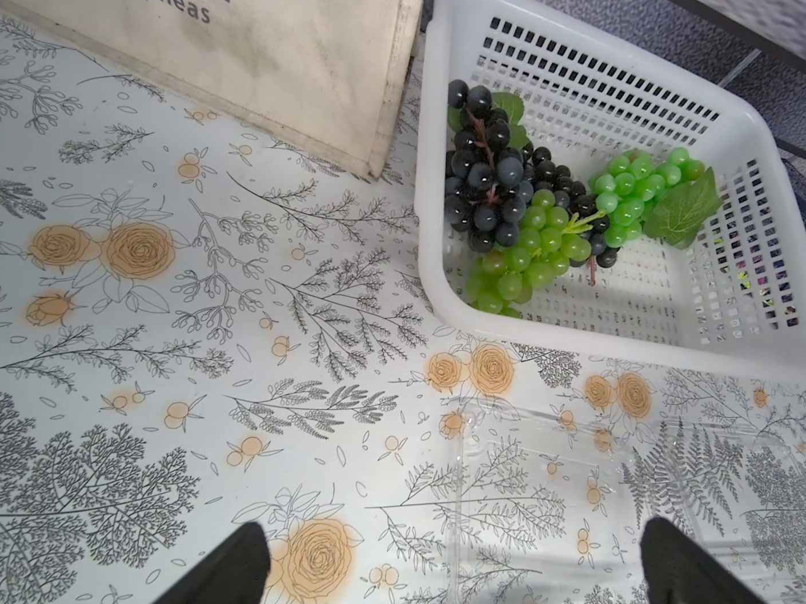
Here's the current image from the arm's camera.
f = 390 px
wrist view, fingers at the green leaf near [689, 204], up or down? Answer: up
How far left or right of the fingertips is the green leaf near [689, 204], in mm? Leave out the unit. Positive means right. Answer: 228
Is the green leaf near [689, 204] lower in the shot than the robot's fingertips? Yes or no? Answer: No
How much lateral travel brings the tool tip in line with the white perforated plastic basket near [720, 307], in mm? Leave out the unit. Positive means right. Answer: 264
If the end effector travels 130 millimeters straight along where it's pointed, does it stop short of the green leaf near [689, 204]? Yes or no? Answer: Yes
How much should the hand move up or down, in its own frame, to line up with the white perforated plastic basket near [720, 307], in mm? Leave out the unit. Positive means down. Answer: 73
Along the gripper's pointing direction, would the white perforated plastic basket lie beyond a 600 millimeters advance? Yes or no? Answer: No
